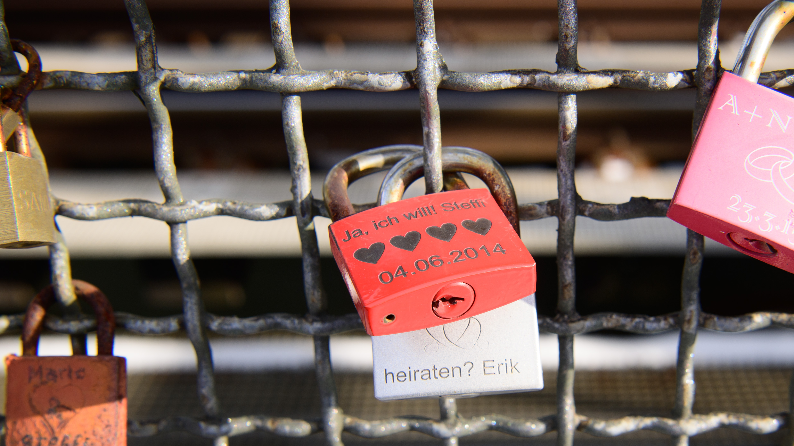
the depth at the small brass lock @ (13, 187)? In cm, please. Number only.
20.0
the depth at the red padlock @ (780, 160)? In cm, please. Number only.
18.6
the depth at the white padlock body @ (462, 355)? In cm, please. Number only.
20.1
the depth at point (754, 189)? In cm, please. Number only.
18.4
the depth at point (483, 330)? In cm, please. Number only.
20.2
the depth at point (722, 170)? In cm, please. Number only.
18.4
